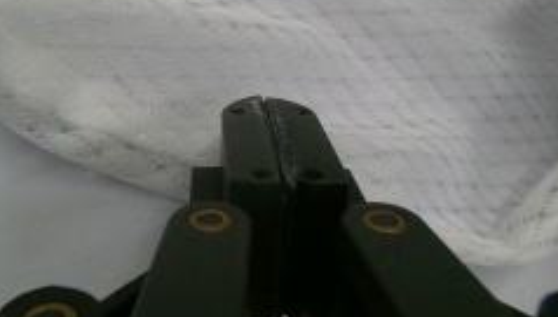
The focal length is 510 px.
1. Hey, which is nearer the camera, the surface at (425,207) or the hem at (69,135)?
The hem at (69,135)
2. How far does the surface at (291,149) lie from the point of view of this shot?
Around 0.088 m
3. The hem at (69,135) and the surface at (545,257): distance?
Around 0.118 m
4. Let me know the depth of the surface at (545,257).
Around 0.137 m
5. Depth reading at the surface at (87,280)?
Around 0.093 m
6. how far away is the surface at (31,181) from the camera in this shot
Around 0.093 m
7. distance the surface at (87,280) and the surface at (425,207)
Around 0.078 m
8. So how far is the surface at (31,181) from the surface at (242,207)?
Around 0.043 m
